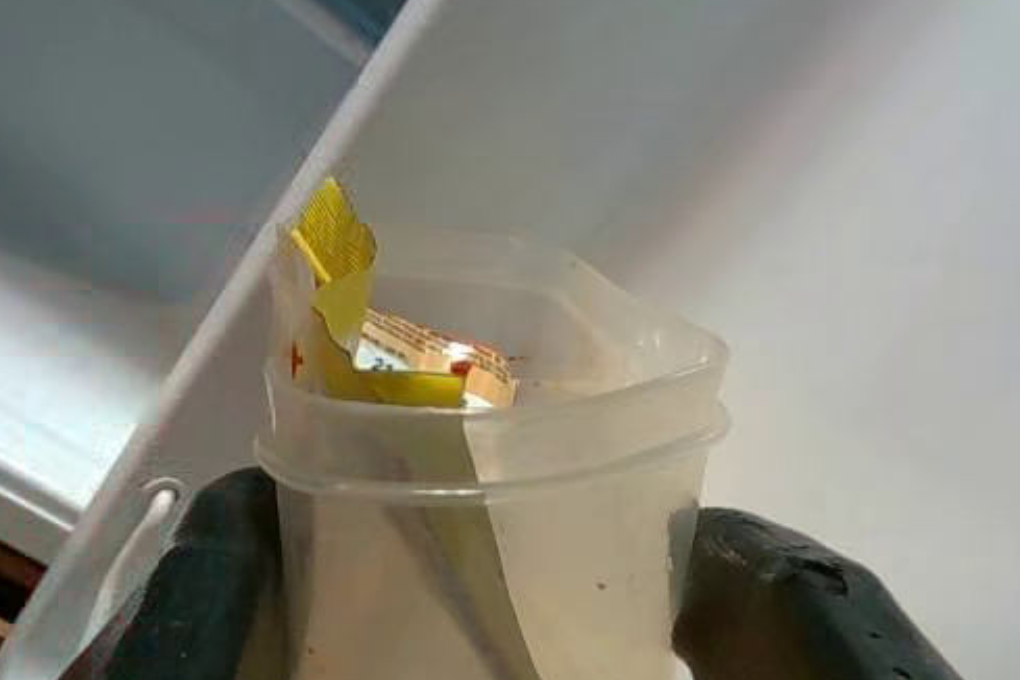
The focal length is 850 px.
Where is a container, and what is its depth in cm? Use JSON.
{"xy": [489, 560], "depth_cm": 8.5}
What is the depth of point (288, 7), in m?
0.395
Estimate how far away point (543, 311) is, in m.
0.138
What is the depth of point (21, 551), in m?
0.316
